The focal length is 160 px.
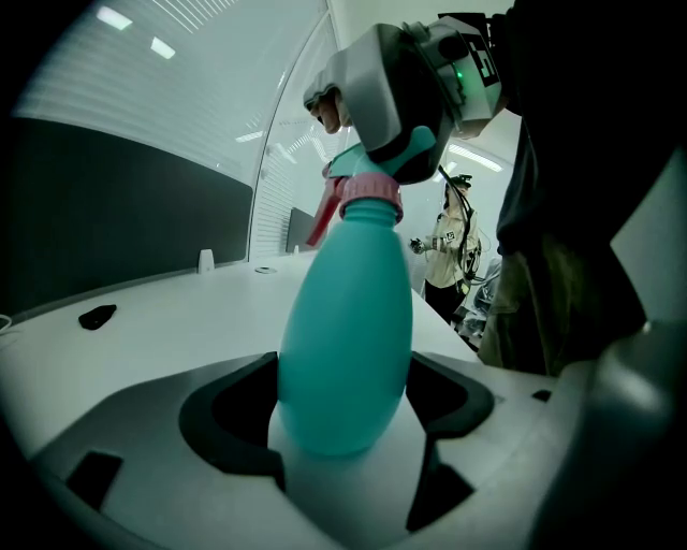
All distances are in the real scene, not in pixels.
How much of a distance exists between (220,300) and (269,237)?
18.62 inches

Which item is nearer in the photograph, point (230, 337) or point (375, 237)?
point (375, 237)

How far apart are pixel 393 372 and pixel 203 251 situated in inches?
17.46

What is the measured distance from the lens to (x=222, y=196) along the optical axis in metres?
0.332

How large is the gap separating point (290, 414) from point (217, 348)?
0.127 m

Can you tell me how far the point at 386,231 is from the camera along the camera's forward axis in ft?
0.228

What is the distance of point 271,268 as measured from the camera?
499 mm

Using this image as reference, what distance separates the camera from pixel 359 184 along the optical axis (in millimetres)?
86

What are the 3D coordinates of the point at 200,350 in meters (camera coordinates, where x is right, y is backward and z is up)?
(-0.144, -0.121, -0.076)

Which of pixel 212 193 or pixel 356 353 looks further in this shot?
pixel 212 193

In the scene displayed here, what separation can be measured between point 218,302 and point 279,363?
0.748 ft

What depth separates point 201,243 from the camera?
30.5cm

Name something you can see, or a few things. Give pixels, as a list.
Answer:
- red trigger (325, 220)

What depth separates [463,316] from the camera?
119.6 cm

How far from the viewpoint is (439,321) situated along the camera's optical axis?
29.5cm

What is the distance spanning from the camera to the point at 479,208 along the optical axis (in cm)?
160.3

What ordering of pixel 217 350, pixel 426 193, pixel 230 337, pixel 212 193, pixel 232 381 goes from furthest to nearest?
1. pixel 426 193
2. pixel 212 193
3. pixel 230 337
4. pixel 217 350
5. pixel 232 381

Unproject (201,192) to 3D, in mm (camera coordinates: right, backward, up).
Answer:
(-319, -268, 184)
